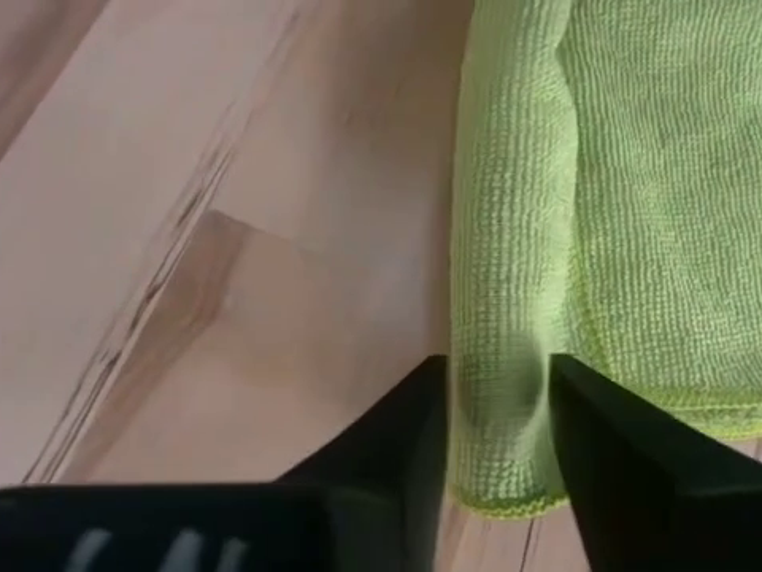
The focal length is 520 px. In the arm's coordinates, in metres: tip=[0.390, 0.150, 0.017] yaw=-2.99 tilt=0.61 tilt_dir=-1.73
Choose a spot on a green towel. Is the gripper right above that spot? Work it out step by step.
Green towel: at (705, 173)
Going straight down, the gripper lands at: (495, 375)
Error right in the image: about 0.069 m
Error up in the image: about 0.058 m
Image right, in the arm's axes = (cos(yaw), sin(yaw)) = (cos(-2.99), sin(-2.99)) = (-0.989, -0.151)
Image up, in the arm's axes = (-sin(yaw), cos(yaw)) = (0.151, -0.989)
Move = error right * image right + error up * image up = 0.069 * (-0.989, -0.151) + 0.058 * (0.151, -0.989) = (-0.059, -0.068) m
Goal = tip + move = (0.390, 0.150) + (-0.059, -0.068) = (0.331, 0.082) m
Length of the move = sqrt((-0.059)^2 + (-0.068)^2) = 0.090 m
Lined up (within 0.02 m)? 0.090 >= 0.02, so no
